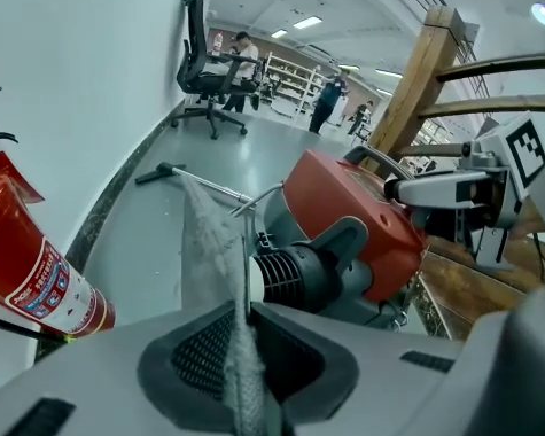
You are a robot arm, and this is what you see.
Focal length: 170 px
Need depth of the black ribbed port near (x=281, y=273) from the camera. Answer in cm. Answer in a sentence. The depth of the black ribbed port near (x=281, y=273) is 12.7 centimetres.
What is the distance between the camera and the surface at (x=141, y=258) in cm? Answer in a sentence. From the lens, the surface at (x=141, y=258) is about 41.5 centimetres away.
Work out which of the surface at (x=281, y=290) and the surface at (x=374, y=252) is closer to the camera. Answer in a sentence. Checking the surface at (x=281, y=290) against the surface at (x=374, y=252), the one with less depth is the surface at (x=281, y=290).
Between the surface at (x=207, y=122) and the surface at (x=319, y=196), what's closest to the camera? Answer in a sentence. Between the surface at (x=207, y=122) and the surface at (x=319, y=196), the one more in the foreground is the surface at (x=319, y=196).
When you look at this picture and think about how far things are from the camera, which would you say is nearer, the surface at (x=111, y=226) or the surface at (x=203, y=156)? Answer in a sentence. When the surface at (x=111, y=226) and the surface at (x=203, y=156) are compared by distance to the camera, the closer is the surface at (x=111, y=226).
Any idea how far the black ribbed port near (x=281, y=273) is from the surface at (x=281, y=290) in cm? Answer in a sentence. The surface at (x=281, y=290) lies at a distance from the black ribbed port near (x=281, y=273) of about 1.4 centimetres.
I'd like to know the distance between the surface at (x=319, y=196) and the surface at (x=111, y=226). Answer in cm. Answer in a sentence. The distance separating the surface at (x=319, y=196) and the surface at (x=111, y=226) is roughly 63.9 centimetres.
